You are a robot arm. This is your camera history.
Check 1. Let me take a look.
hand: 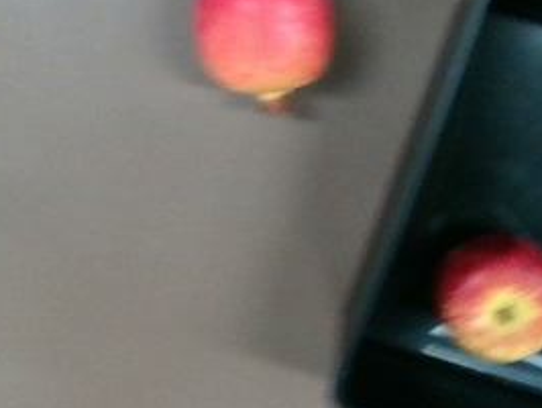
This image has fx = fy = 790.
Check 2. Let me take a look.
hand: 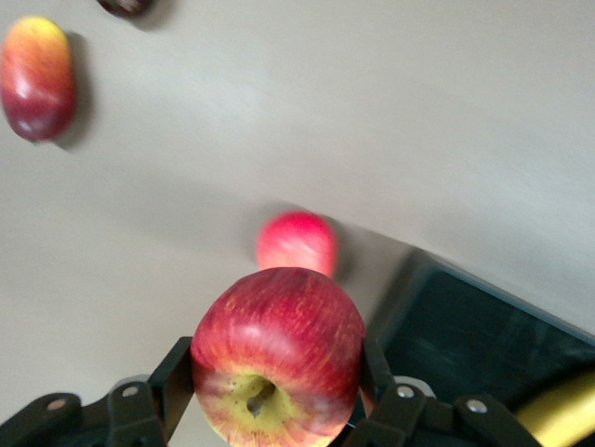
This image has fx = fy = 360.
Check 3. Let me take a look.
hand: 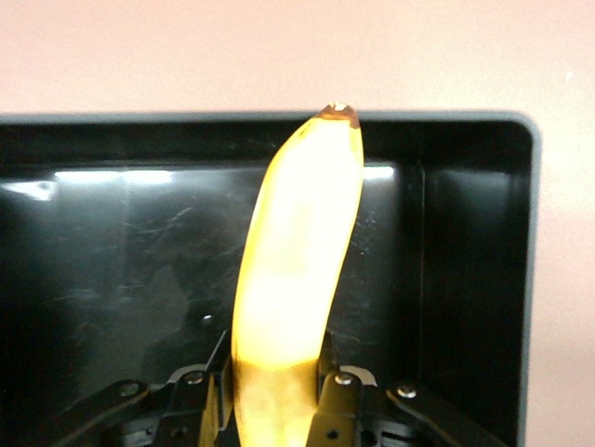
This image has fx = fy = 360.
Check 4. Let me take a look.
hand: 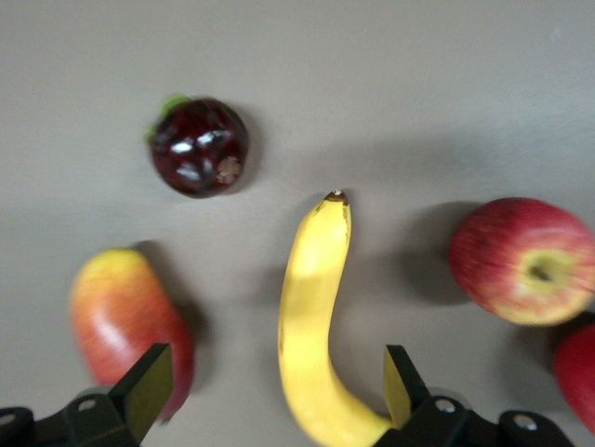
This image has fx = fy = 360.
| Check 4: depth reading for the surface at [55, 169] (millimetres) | 260 |
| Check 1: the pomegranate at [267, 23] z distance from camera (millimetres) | 410 |
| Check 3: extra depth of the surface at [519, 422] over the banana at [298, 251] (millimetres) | 43 |
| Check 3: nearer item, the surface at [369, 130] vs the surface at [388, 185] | surface at [369, 130] |
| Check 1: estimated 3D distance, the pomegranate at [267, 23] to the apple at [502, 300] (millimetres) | 198 |
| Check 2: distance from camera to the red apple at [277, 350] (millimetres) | 121 |
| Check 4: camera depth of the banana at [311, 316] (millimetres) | 228 |
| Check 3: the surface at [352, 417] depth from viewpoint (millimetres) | 93 |
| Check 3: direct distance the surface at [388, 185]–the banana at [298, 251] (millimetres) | 141 |
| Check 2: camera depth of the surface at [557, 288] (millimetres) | 356 |
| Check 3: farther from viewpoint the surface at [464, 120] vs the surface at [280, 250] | surface at [464, 120] |
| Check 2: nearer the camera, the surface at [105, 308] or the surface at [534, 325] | surface at [534, 325] |
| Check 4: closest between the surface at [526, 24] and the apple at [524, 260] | apple at [524, 260] |
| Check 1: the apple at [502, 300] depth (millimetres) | 446 |
